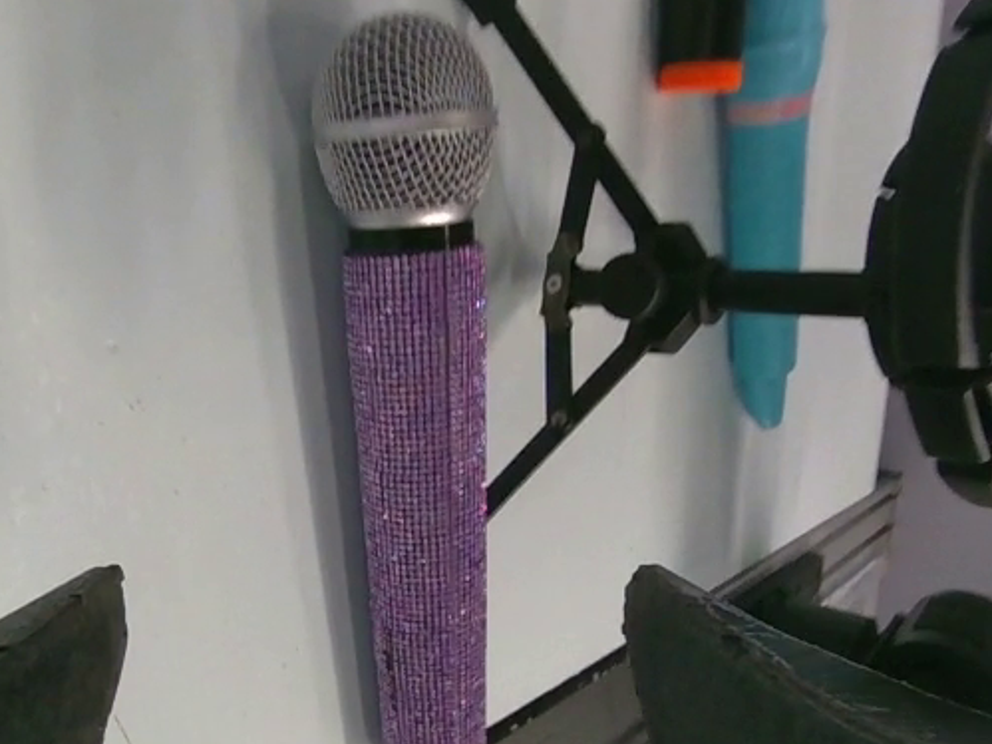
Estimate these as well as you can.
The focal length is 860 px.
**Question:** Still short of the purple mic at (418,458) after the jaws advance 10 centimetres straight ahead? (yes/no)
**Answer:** No

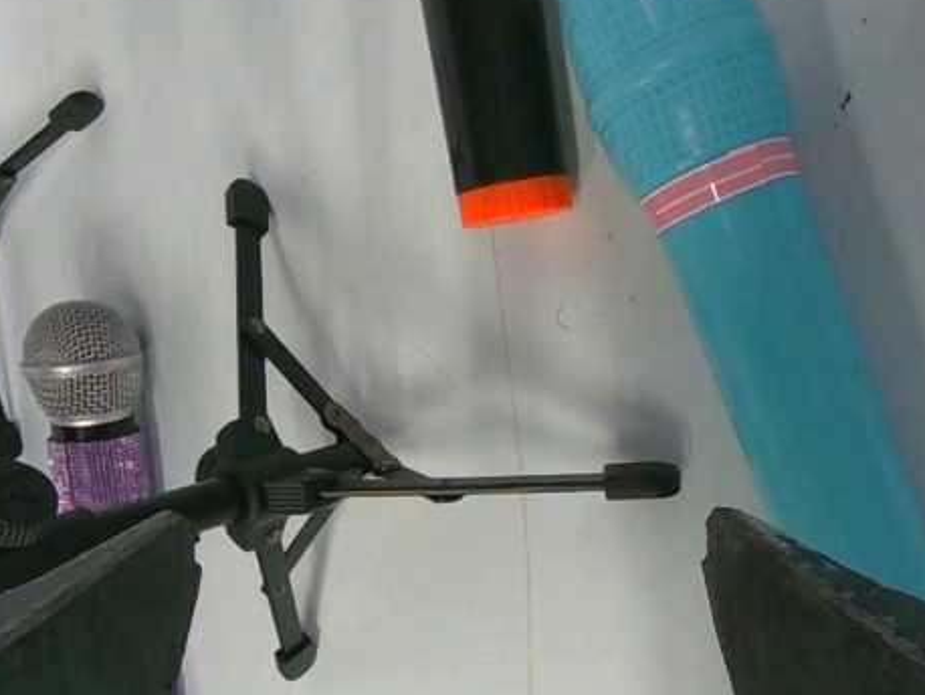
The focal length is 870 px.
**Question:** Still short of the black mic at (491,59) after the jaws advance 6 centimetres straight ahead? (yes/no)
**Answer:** Yes

